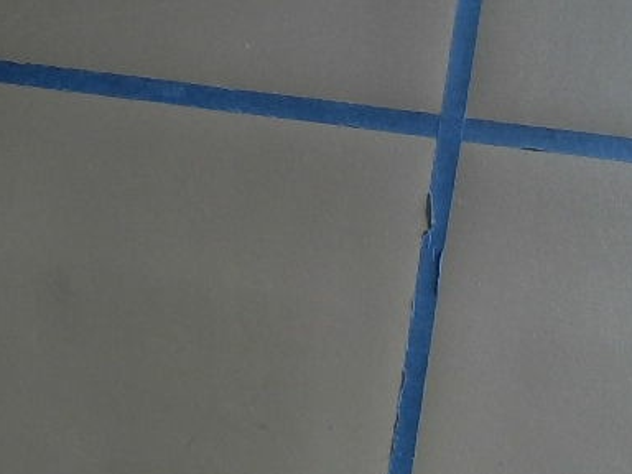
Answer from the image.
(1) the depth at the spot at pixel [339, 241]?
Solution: 33.3cm
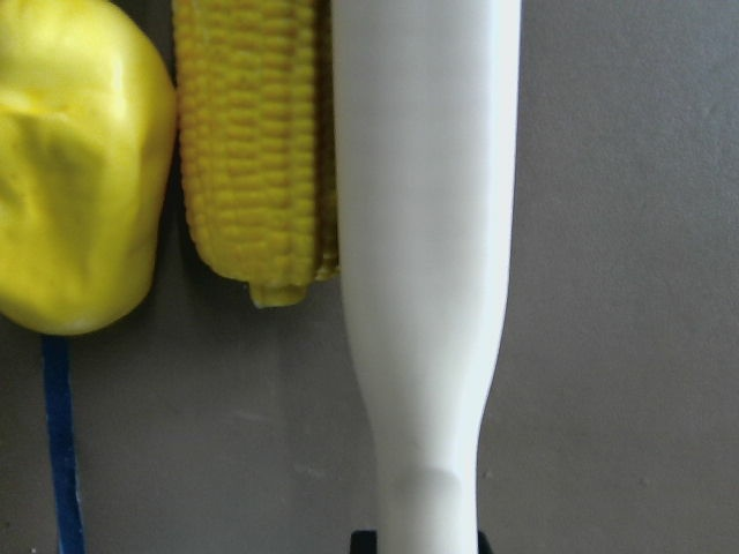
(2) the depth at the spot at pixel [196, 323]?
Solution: 19.9cm
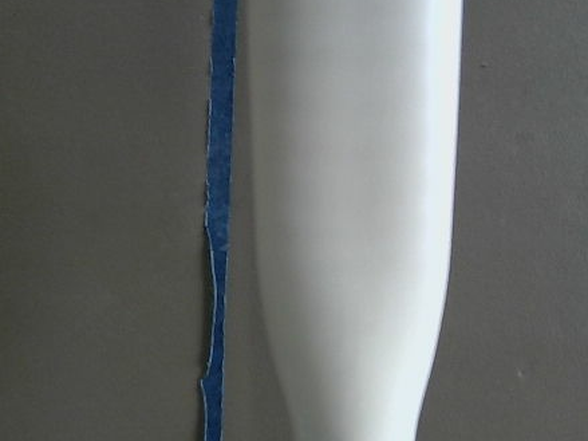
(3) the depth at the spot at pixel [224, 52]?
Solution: 25.1cm
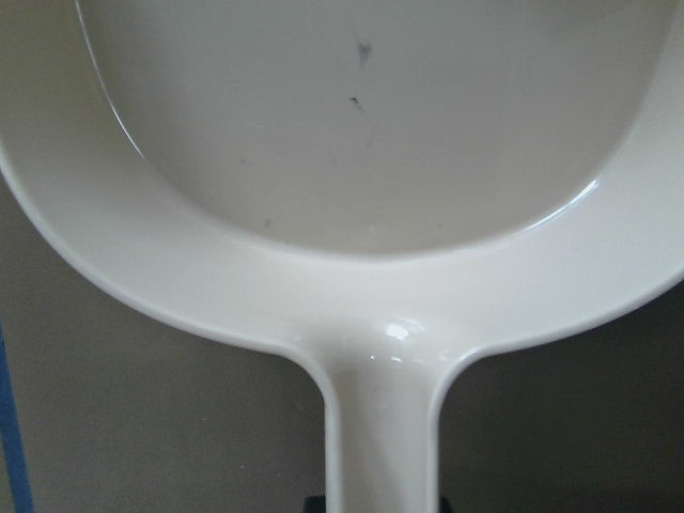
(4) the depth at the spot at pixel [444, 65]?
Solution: 16.8cm
